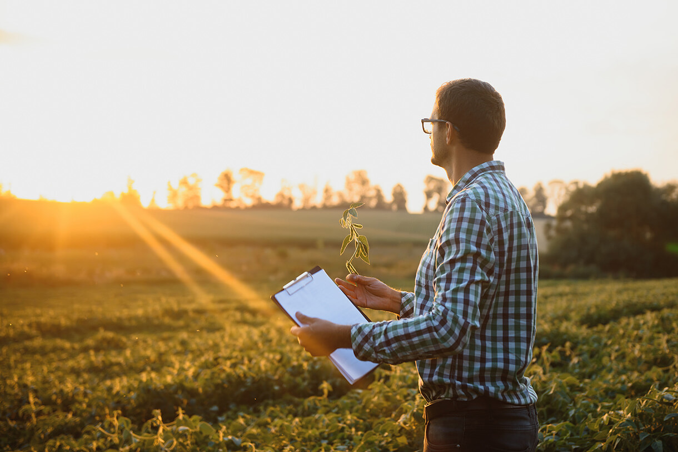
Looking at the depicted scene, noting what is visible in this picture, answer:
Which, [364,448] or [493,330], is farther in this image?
[364,448]

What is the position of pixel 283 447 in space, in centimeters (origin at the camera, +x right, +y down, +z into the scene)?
(-38, 151, 336)

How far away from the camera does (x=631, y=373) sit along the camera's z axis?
14.9 feet

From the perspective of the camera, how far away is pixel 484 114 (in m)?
1.71

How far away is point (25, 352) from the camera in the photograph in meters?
10.4

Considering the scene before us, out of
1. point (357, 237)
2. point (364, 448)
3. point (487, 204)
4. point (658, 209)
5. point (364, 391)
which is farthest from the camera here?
point (658, 209)

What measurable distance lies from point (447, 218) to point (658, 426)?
2.13 m

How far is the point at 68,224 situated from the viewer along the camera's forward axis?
33.7 metres

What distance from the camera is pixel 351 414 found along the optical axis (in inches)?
154

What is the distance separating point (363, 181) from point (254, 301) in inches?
944

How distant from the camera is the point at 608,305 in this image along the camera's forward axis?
10.1 m

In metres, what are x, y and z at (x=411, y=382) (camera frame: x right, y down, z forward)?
(0.67, 1.45, 4.54)

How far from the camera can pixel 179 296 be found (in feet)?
65.2

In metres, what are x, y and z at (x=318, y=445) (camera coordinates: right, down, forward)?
(-0.14, 1.49, 3.33)

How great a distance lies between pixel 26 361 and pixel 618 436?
10.3 meters

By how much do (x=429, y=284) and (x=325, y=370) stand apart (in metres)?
4.17

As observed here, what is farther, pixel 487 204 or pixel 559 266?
pixel 559 266

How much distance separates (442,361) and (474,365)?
109 mm

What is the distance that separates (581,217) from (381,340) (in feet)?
137

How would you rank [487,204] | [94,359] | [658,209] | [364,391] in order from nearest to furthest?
[487,204] → [364,391] → [94,359] → [658,209]

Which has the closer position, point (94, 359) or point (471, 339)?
point (471, 339)

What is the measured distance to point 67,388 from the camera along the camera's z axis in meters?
5.99

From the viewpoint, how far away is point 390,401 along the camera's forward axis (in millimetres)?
4113
